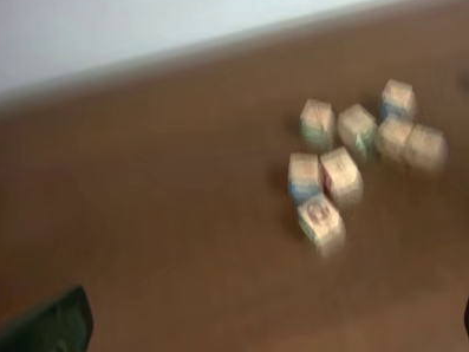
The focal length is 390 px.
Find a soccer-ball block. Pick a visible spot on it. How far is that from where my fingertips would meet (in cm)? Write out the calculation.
Where the fingertips would meet: at (276, 304), depth ≈ 9.5 cm
Soccer-ball block: at (305, 173), depth ≈ 40.2 cm
Forward = object depth - fingertip depth = 40.2 - 9.5 = 30.7 cm
Right of the fingertips ≈ 2.7 cm
Down from the fingertips ≈ -2.9 cm
Straight-line distance = √(forward² + right² + down²) = √(30.7² + 2.7² + (-2.9)²) = 31.0 cm
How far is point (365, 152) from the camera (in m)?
0.449
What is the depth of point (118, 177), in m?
0.452
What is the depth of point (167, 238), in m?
0.403
